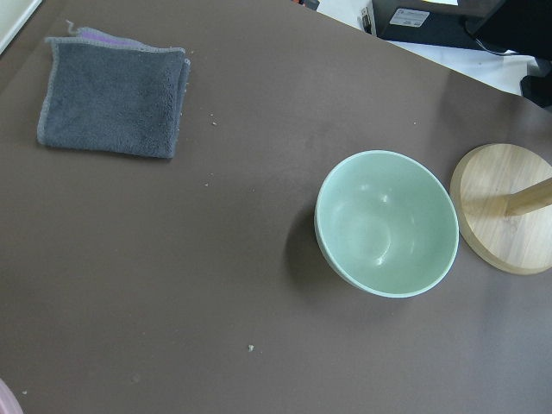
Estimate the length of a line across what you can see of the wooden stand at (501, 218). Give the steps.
Real size ~ 14.4 cm
Opposite edges: (501, 144), (501, 268)
Size in the image = 268 - 144 = 124 px
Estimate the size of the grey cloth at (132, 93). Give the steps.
Real size ~ 12.4 cm
Opposite edges: (49, 85), (182, 99)
Size in the image = sqrt((182 - 49)**2 + (99 - 85)**2) = 134 px
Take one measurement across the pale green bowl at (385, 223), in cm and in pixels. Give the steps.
Real size ~ 13.3 cm
Opposite edges: (317, 200), (456, 247)
Size in the image = sqrt((456 - 317)**2 + (247 - 200)**2) = 147 px
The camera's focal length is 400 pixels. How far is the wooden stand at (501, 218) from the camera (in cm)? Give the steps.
Distance = focal length * real size / size in the image = 400 * 14.4 / 124 = 46.5 cm
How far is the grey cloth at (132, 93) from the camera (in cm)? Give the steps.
Distance = focal length * real size / size in the image = 400 * 12.4 / 134 = 37.0 cm
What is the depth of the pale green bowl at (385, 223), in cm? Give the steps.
Distance = focal length * real size / size in the image = 400 * 13.3 / 147 = 36.2 cm
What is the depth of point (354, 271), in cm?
36.8
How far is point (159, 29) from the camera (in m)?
0.431
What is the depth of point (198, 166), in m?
0.394
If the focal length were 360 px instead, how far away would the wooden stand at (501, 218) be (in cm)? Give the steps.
Distance = focal length * real size / size in the image = 360 * 14.4 / 124 = 41.8 cm
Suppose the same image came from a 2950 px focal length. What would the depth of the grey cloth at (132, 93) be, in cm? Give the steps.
Distance = focal length * real size / size in the image = 2950 * 12.4 / 134 = 273.0 cm
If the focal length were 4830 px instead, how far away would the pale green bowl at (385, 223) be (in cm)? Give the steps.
Distance = focal length * real size / size in the image = 4830 * 13.3 / 147 = 437.0 cm
